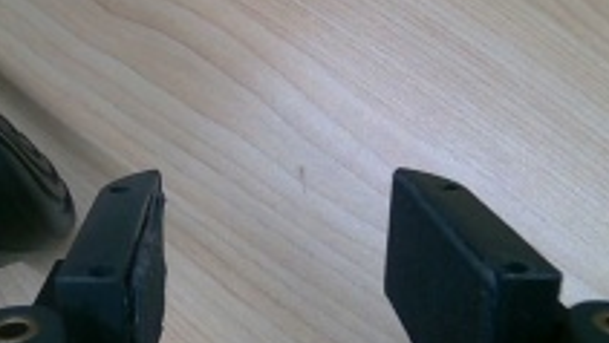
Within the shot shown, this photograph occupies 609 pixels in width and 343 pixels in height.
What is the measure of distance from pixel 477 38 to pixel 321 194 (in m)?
0.087

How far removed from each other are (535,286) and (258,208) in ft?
0.474

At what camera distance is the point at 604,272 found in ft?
0.725

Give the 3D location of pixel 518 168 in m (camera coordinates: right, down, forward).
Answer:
(0.073, -0.001, 0.230)

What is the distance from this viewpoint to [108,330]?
0.071 meters

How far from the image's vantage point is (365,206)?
218mm

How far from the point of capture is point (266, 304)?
0.203 m

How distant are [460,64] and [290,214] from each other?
0.087 meters

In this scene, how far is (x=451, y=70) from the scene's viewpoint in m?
0.240

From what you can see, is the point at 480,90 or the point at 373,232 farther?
the point at 480,90

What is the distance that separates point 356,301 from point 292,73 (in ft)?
0.278

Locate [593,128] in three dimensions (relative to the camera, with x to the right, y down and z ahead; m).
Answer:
(0.102, -0.015, 0.238)

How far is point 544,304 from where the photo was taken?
0.249 feet

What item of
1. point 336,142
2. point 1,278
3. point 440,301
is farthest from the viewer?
point 336,142

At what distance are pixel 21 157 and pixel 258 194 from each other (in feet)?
0.279

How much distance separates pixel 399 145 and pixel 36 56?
13.7cm

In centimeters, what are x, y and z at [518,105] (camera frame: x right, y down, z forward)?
(7.6, -2.4, 23.8)

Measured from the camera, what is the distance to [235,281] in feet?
0.669

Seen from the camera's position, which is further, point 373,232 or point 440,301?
point 373,232

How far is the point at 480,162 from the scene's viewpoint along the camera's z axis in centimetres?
22.9

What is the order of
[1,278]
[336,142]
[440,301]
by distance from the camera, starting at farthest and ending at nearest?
[336,142], [1,278], [440,301]

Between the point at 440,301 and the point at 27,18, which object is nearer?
the point at 440,301

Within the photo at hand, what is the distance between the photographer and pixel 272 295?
20.4 cm
